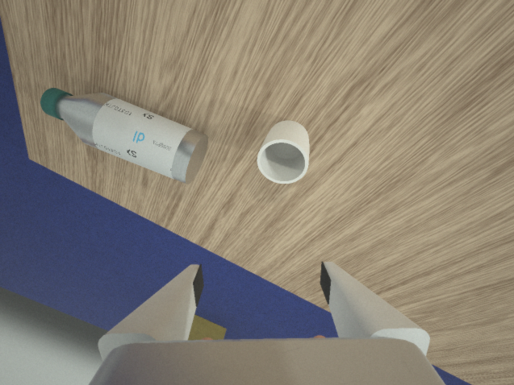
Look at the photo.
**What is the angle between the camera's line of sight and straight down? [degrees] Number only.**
41

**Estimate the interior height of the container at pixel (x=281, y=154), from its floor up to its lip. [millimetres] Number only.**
40

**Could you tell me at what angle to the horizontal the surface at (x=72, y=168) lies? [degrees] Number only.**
0

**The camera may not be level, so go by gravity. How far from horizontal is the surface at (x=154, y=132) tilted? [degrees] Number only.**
58

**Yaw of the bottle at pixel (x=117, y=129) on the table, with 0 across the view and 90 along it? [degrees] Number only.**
18

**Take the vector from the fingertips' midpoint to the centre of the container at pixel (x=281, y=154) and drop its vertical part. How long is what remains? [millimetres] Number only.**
6

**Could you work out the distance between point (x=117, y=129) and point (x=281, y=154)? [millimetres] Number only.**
165

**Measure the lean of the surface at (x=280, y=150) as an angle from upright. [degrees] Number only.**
90

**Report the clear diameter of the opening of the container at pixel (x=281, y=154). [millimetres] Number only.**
42

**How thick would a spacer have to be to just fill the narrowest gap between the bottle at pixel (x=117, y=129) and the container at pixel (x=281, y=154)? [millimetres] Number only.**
62

